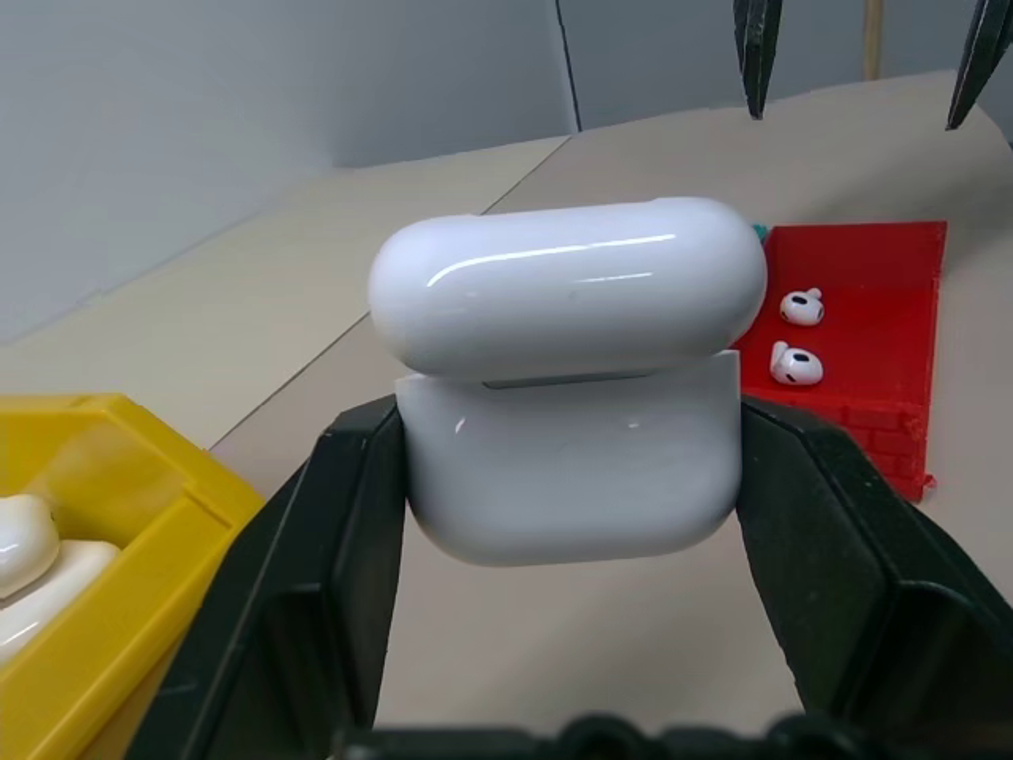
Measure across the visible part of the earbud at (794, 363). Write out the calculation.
True size ~ 1.7 cm
Edge pixels: (771, 361), (821, 366)
Size in the image = sqrt((821 - 771)**2 + (366 - 361)**2) = 50 px
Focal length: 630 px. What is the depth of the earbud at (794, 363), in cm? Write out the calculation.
Depth = focal length * true size / size in the image = 630 * 1.7 / 50 = 21.4 cm
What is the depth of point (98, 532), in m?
0.231
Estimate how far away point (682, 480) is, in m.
0.085
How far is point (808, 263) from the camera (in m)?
0.290
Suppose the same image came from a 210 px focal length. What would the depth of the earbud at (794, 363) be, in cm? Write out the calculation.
Depth = focal length * true size / size in the image = 210 * 1.7 / 50 = 7.1 cm
